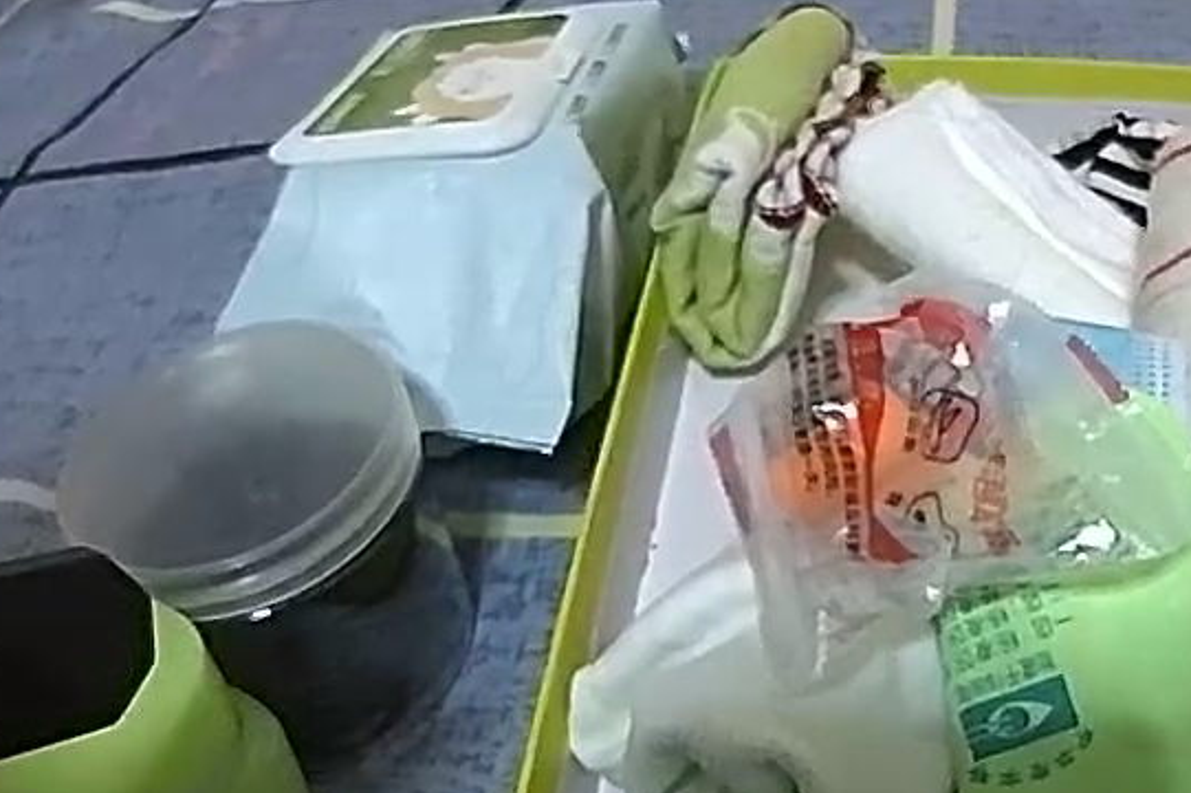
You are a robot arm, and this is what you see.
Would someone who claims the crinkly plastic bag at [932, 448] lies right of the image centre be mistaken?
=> no
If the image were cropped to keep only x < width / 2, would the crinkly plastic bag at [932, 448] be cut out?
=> yes
